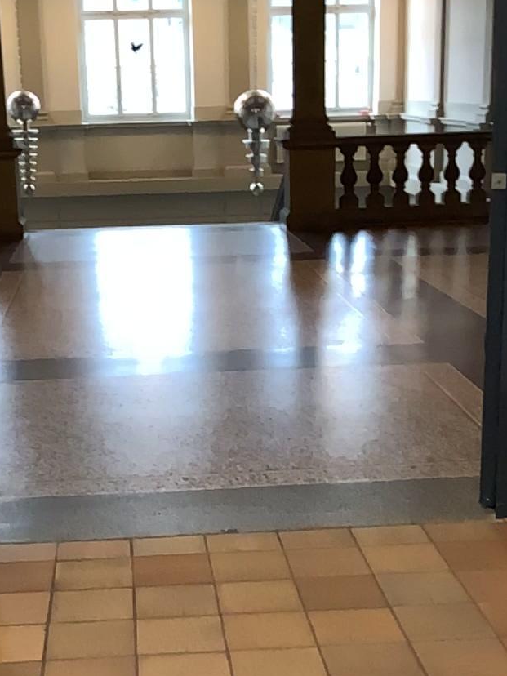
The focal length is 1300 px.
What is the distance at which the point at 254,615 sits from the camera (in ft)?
12.3

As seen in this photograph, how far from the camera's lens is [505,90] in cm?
424

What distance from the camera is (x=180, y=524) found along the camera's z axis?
4.53 metres

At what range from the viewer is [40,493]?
4.79 metres

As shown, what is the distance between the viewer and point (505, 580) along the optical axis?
13.2 feet
